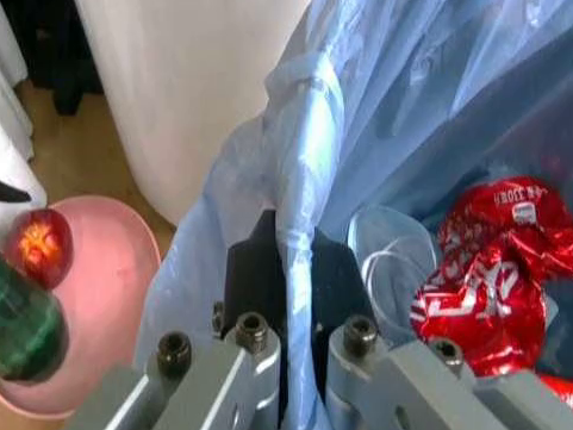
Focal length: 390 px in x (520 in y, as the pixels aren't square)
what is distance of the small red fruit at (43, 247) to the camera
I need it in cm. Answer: 38.9 centimeters
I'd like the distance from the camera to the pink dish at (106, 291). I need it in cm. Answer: 44.7 centimeters
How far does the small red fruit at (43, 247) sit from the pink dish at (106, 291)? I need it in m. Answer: 0.084 meters
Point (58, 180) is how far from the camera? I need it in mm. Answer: 506 millimeters
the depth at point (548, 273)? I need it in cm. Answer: 22.0 centimeters
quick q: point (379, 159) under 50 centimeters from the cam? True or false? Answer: True
